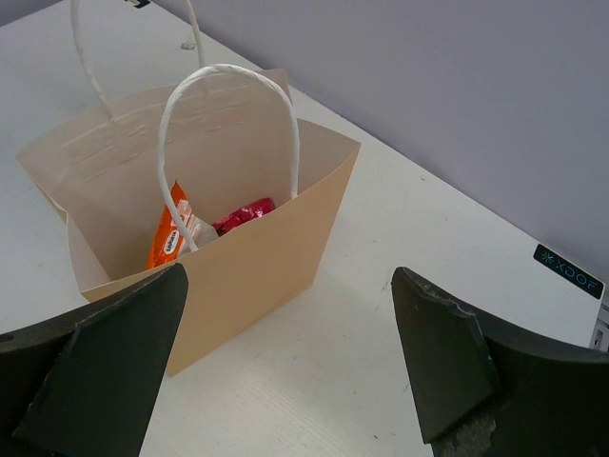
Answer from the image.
Q: Between point (x=252, y=238) and point (x=225, y=364), what's closest to the camera?
A: point (x=252, y=238)
Q: Guess how far point (x=62, y=273) is from the lens. Measure in mm. Number only.
A: 469
Q: how about point (x=314, y=423), is it farther than 900 mm from the camera
A: no
Q: Depth estimate for point (x=33, y=51), please. Measure in mm. Number only.
A: 654
